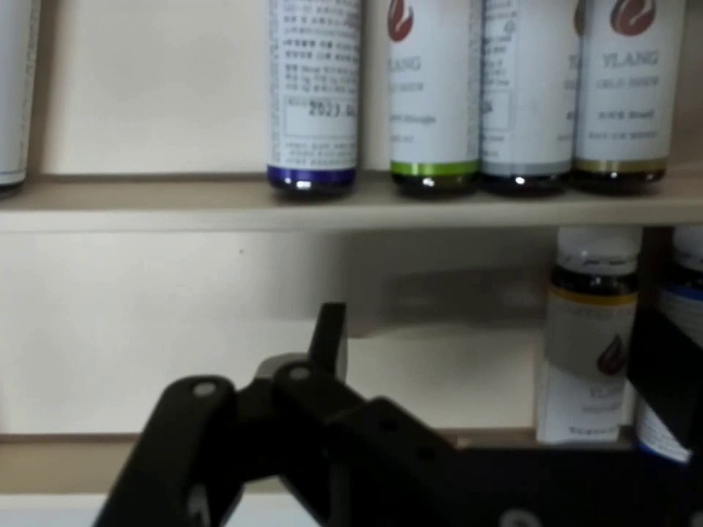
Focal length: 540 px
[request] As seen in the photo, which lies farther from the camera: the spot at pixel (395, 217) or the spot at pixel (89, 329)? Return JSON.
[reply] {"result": "spot at pixel (89, 329)"}
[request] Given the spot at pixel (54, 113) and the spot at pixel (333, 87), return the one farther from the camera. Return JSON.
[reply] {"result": "spot at pixel (54, 113)"}
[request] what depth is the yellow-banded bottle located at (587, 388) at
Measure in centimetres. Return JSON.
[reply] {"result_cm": 14.8}
